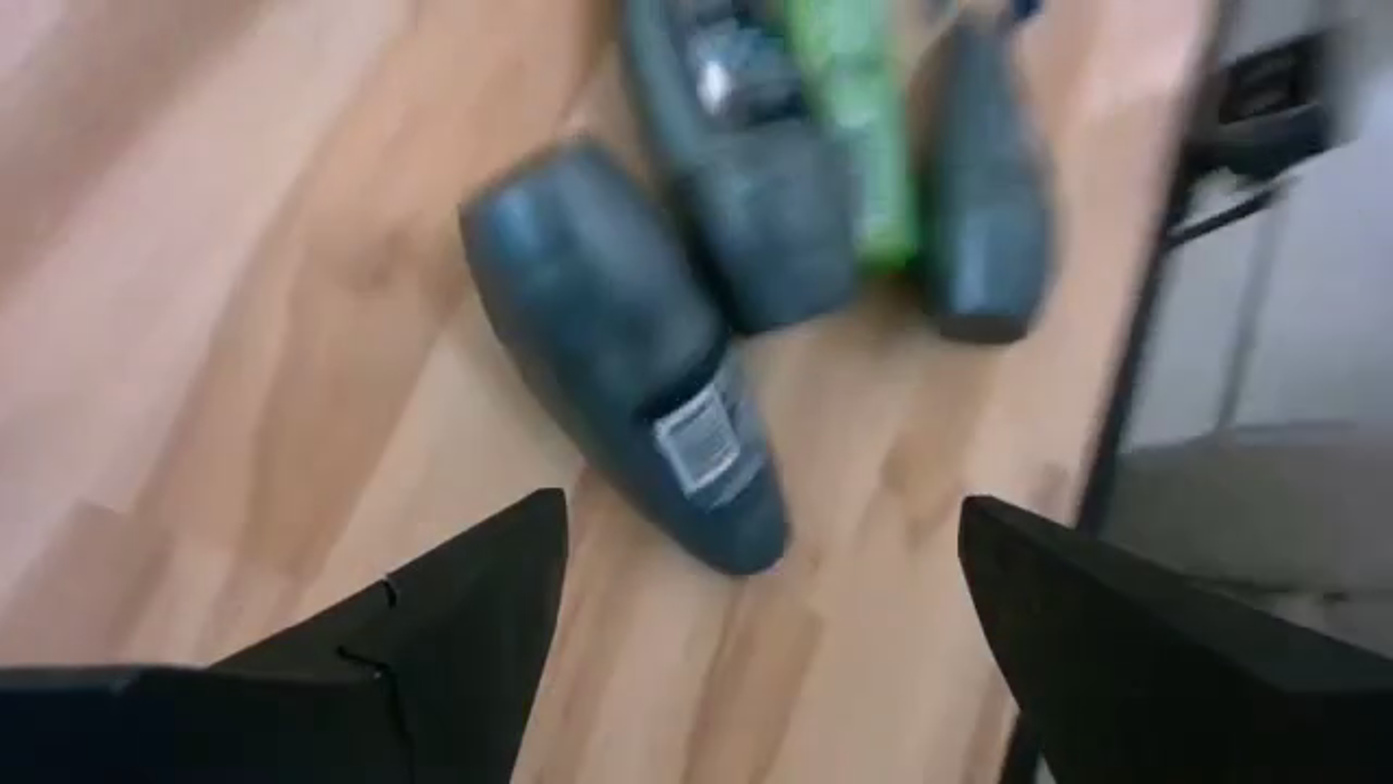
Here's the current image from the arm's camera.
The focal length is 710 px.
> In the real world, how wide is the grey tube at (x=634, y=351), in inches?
About 1.7 inches.
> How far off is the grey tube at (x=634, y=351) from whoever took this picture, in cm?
14.6 centimeters from the camera.
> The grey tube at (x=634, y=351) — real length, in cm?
It comes to about 11.4 centimeters.
